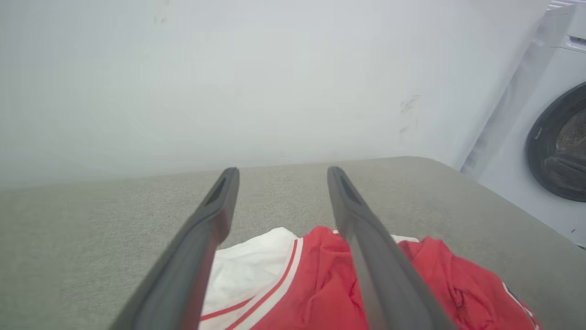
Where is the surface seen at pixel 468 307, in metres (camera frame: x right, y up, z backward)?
(0.135, -0.114, -0.162)

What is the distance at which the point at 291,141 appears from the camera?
2.138ft

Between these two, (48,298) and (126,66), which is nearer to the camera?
(48,298)

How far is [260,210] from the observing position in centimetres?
34.0

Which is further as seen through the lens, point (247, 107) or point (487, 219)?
point (247, 107)

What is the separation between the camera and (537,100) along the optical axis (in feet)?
2.786

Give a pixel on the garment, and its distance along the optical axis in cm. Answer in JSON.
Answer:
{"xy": [320, 284], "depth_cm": 21.5}

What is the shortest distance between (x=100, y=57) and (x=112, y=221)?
32.2cm

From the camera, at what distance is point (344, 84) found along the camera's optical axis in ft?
2.073

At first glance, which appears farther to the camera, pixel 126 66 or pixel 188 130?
pixel 188 130

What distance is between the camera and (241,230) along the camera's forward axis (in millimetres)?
300

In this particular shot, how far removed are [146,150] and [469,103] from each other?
1146mm

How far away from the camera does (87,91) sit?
42.2 centimetres

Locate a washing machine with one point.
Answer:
(549, 146)

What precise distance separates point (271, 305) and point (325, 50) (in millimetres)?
560

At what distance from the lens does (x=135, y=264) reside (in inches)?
9.33

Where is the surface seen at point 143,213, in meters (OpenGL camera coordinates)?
(-0.204, -0.077, -0.306)

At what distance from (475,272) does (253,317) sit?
7.40 inches

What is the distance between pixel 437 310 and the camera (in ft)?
0.165
